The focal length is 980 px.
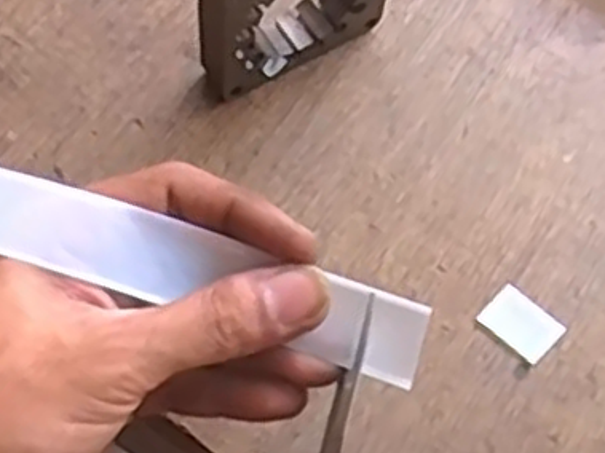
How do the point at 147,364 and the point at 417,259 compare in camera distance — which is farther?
the point at 417,259

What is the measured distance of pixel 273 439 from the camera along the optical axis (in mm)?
331

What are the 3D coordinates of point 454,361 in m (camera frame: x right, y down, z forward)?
(0.053, 0.047, 0.346)

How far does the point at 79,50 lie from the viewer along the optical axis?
387 mm

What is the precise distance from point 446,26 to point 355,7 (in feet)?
0.155

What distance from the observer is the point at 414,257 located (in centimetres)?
36.1

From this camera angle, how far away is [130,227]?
0.287 metres

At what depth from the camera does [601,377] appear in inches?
13.68

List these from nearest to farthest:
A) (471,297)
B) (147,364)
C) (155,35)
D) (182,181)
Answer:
(147,364) < (182,181) < (471,297) < (155,35)

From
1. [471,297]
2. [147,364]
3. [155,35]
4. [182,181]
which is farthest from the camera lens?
[155,35]

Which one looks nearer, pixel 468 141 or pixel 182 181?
pixel 182 181

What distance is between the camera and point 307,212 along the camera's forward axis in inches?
14.38

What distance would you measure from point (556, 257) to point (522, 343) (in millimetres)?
37

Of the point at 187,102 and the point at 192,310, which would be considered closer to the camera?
the point at 192,310

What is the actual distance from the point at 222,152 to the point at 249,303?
0.108 metres

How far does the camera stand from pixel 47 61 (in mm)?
383

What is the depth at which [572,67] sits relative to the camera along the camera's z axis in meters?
0.400

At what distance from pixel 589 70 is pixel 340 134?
10.8 cm

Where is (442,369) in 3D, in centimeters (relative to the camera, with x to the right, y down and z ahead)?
(4.9, 4.9, 34.5)

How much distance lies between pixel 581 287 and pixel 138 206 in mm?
169

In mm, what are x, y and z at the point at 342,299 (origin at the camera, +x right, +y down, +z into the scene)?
(11, 21, 287)

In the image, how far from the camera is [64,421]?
0.832 feet

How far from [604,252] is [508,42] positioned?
0.096m
